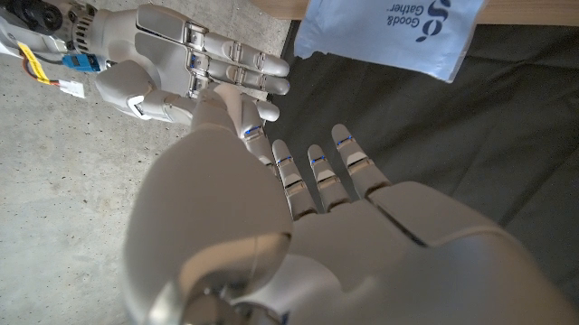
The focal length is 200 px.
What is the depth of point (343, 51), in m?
0.179
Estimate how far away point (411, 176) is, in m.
0.472
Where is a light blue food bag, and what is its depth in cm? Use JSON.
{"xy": [407, 34], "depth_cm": 14.4}
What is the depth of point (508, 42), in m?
0.350
